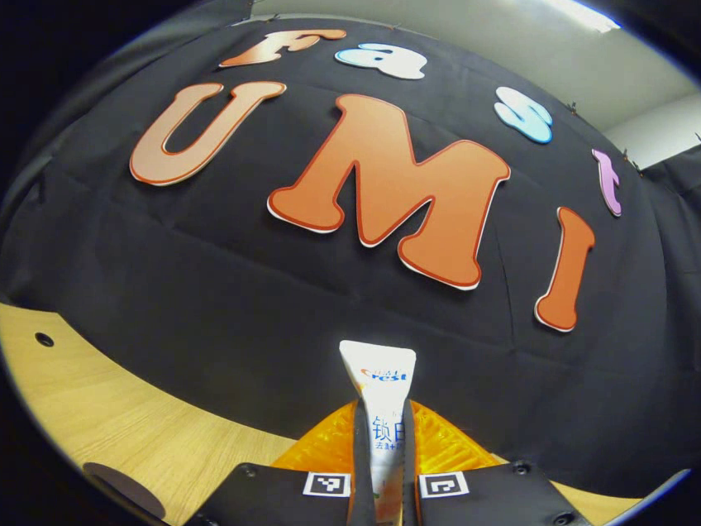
[request] How far back from the lens is the point at (282,107) in centimeters? Tell me briefly.
[reply] Roughly 42.4 cm.
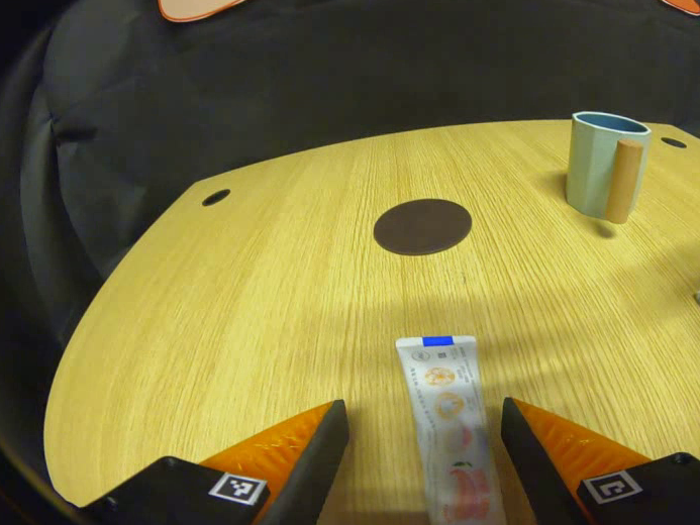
[request] How far back from the lens is the point at (405,80) in centimeters? Tell me briefly.
[reply] Roughly 51.7 cm.
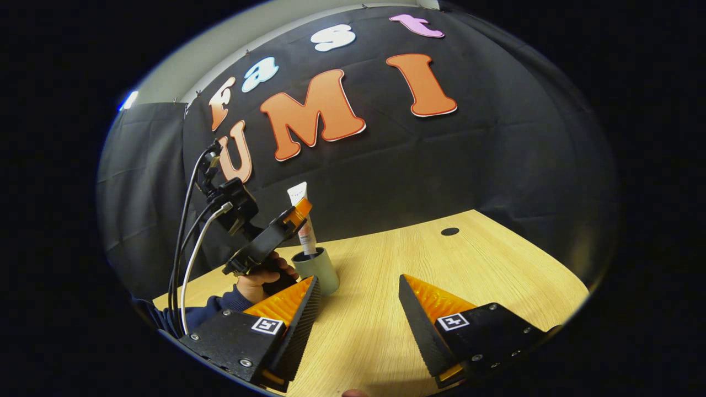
[request] How far back from the lens is the point at (266,224) in centimeters? Tell me briefly.
[reply] Roughly 77.5 cm.
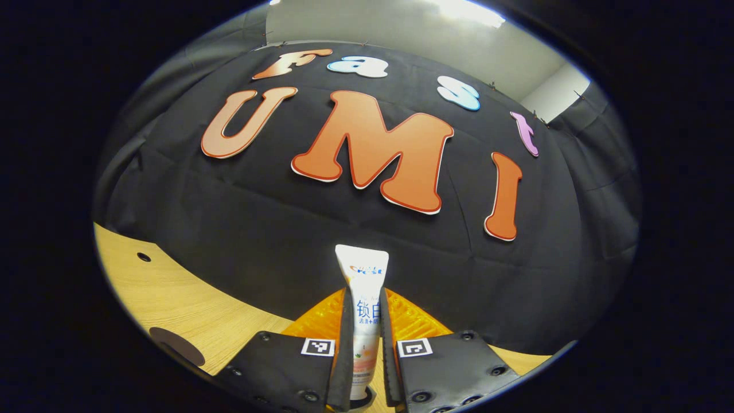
[request] How far back from the lens is the point at (438,178) in centimeters? Tell me briefly.
[reply] Roughly 46.5 cm.
